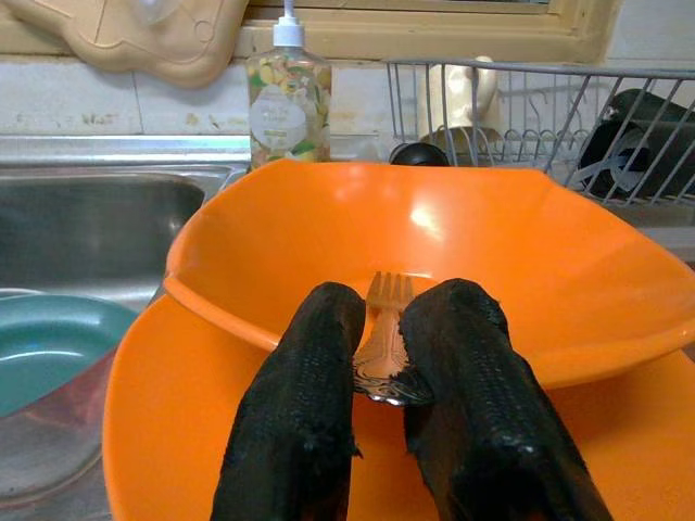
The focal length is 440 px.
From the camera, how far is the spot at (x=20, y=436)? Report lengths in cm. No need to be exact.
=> 15 cm
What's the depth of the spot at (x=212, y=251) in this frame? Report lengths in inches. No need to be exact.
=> 7 in
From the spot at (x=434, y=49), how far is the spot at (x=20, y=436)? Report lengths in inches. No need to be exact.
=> 21 in
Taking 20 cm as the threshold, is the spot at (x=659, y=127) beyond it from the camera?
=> yes
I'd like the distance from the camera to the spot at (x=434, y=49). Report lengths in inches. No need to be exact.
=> 21 in
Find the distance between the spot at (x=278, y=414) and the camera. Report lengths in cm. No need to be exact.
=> 6 cm
